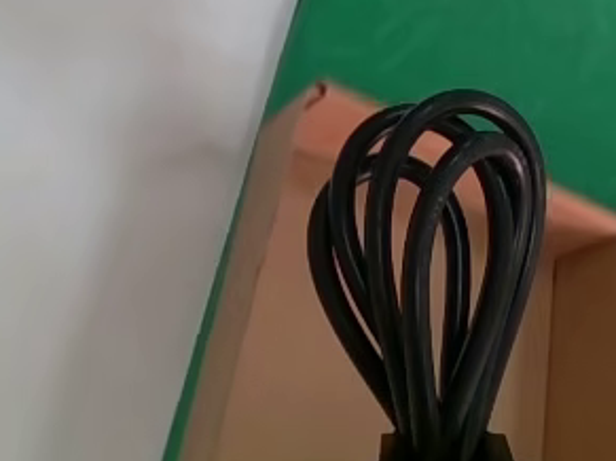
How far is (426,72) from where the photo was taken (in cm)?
41.3

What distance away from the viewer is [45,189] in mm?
333

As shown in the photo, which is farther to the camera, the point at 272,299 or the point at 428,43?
the point at 428,43

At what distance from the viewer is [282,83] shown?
385mm

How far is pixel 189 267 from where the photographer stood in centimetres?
34.8

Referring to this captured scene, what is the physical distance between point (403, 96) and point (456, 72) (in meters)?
0.04

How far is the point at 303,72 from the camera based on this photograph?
15.04 inches

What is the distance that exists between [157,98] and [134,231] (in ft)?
0.20

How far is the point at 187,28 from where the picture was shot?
1.246 ft

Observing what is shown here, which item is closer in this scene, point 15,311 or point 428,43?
point 15,311

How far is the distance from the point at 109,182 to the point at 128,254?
0.03m

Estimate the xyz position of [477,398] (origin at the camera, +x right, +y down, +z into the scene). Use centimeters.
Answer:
(3.0, 2.9, 14.5)

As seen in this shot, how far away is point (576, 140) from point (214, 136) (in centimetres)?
20.5

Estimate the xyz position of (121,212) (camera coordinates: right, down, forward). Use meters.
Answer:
(-0.073, -0.008, 0.343)

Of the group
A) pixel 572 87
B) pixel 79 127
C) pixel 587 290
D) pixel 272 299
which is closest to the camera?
pixel 272 299

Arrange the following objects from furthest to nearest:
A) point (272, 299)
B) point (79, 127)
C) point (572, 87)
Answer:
1. point (572, 87)
2. point (79, 127)
3. point (272, 299)

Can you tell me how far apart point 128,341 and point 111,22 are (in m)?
0.14

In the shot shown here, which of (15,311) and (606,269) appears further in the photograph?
(606,269)

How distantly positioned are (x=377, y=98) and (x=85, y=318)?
0.17 meters

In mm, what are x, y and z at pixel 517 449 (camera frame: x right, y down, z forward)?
(96, 100, 377)

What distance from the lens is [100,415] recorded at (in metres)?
0.32

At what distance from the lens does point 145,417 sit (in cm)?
32.5

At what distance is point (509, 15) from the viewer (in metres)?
0.45
